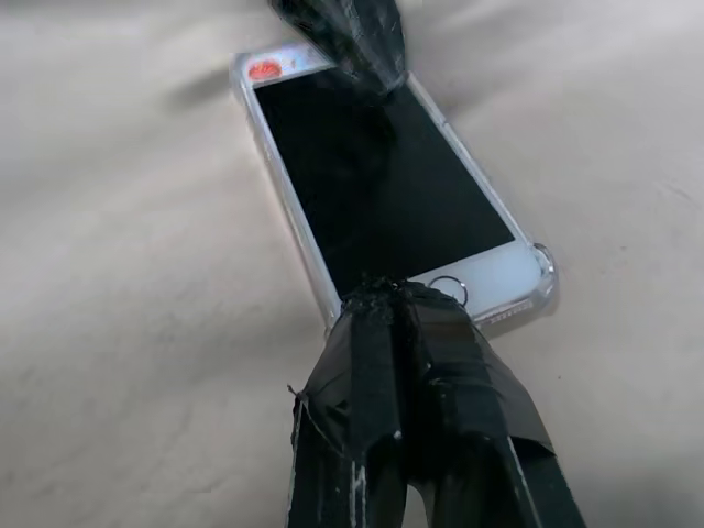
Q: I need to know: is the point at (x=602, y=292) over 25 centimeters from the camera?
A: No
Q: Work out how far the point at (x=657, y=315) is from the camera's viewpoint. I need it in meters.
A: It's 0.11 meters away.
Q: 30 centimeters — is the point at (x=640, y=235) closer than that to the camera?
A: Yes
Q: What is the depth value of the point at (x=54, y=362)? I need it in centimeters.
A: That's 11 centimeters.
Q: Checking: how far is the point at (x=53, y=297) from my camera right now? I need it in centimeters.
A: The camera is 12 centimeters from the point at (x=53, y=297).
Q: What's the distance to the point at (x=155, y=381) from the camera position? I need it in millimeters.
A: That's 106 millimeters.
